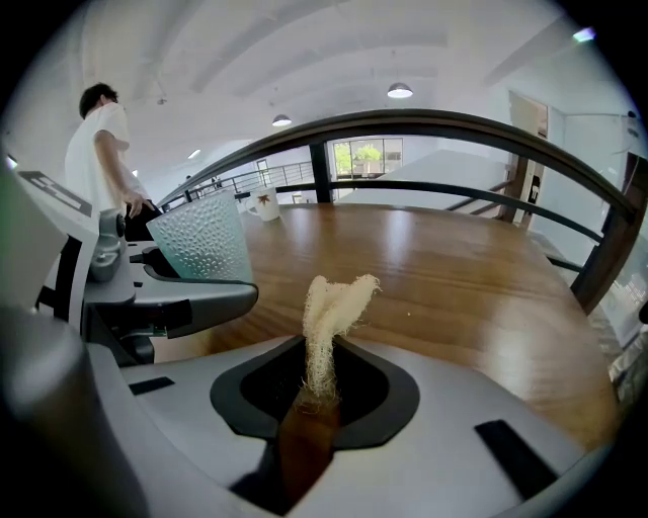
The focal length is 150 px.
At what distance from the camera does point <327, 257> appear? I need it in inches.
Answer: 9.6in
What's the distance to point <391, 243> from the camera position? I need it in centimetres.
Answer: 25.2cm
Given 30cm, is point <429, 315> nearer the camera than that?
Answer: yes
